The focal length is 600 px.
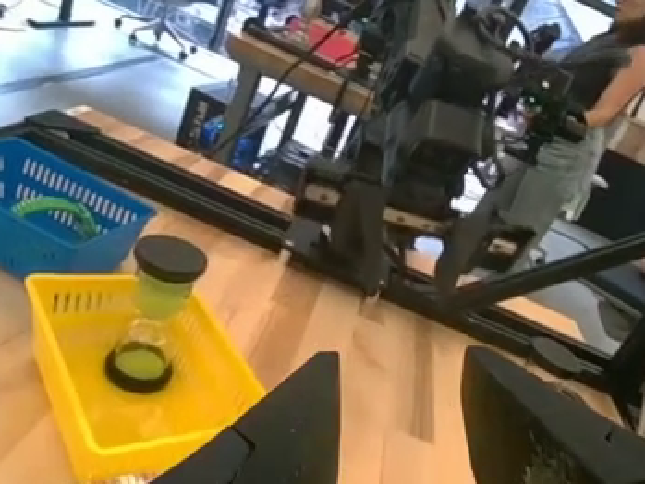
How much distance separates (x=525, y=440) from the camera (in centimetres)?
7.5

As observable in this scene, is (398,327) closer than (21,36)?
Yes

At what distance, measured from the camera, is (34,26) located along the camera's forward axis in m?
4.200

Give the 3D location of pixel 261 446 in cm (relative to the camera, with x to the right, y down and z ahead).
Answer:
(-0.7, 2.3, 6.8)

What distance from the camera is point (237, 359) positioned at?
1.282 ft

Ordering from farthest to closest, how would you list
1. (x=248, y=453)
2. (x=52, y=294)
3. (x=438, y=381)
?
(x=438, y=381)
(x=52, y=294)
(x=248, y=453)

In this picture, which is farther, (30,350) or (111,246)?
(111,246)

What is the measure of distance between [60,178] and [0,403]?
0.829 ft

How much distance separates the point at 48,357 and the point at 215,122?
2297 mm

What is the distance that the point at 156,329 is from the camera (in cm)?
40.3

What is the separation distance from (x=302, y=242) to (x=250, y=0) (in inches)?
164.35

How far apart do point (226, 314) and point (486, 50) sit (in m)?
0.309

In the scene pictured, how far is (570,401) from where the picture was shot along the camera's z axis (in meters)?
0.080

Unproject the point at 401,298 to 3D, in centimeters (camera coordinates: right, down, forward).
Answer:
(9.2, 6.5, 68.1)

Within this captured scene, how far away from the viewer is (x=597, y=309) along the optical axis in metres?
2.360

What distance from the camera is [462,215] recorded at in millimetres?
459

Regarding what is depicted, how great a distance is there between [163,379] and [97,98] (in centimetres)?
327.2

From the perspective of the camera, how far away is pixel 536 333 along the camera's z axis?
2.333 ft

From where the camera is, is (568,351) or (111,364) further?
(568,351)

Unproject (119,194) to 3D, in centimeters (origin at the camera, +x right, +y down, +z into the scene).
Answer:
(-17.9, -4.1, 54.2)

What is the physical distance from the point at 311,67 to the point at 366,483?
167.5 centimetres

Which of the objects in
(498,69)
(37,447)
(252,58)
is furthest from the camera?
(252,58)

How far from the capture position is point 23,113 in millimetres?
2895
